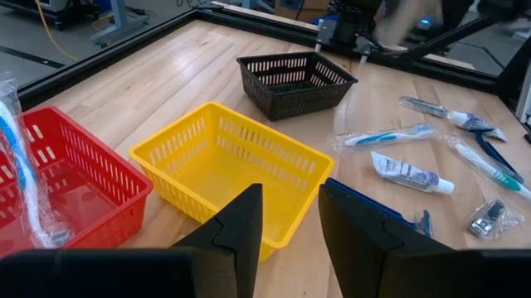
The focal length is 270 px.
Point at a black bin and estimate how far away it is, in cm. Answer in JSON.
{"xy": [309, 91], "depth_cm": 36.5}
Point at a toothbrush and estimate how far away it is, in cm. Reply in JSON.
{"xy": [423, 131], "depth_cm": 40.5}
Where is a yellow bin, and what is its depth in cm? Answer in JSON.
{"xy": [216, 152], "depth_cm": 31.7}
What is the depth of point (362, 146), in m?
0.37
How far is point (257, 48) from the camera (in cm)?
57.7
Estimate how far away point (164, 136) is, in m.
0.25
